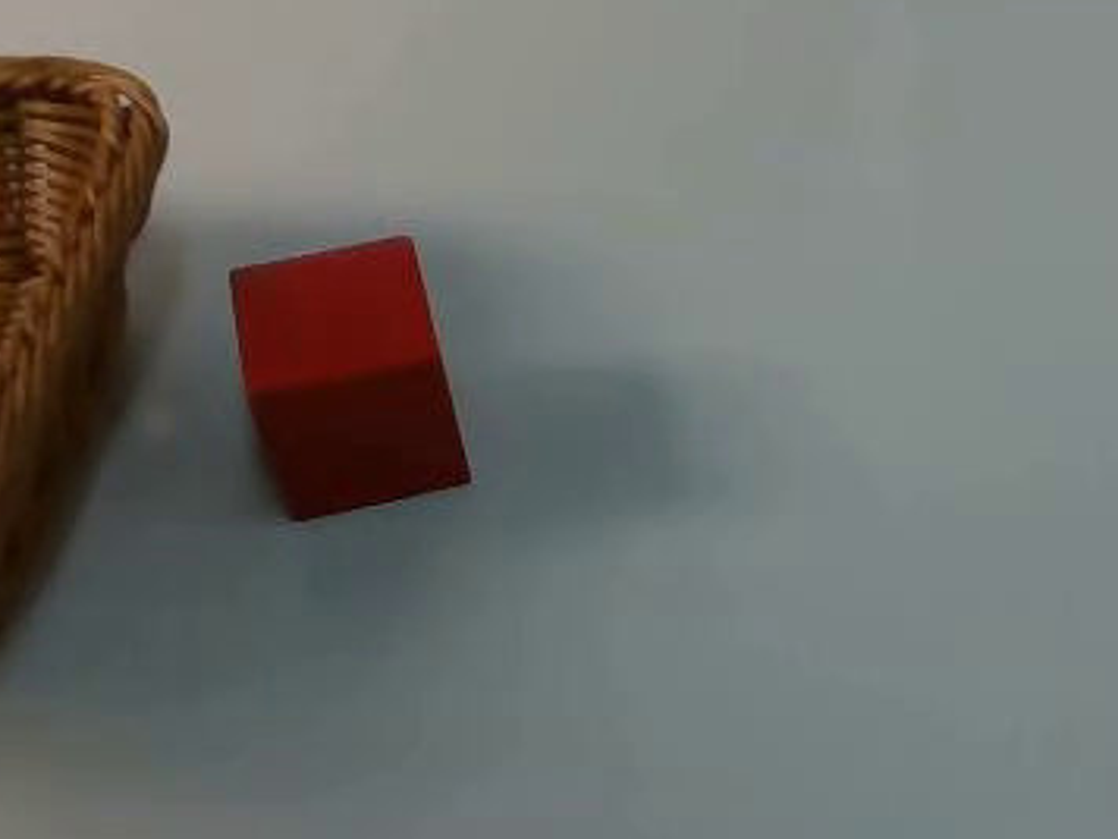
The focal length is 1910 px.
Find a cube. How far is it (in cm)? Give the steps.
Location: (350, 372)
Edges: (315, 256), (374, 504)
Apparent size = √((374 - 315)² + (504 - 256)²) = 255 px
True size ≈ 6.7 cm
Depth = focal length × true size / apparent size = 1910 × 6.7 / 255 = 50.2 cm
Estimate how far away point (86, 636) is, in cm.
48.7
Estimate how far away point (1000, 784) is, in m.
0.441
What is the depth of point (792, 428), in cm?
52.4
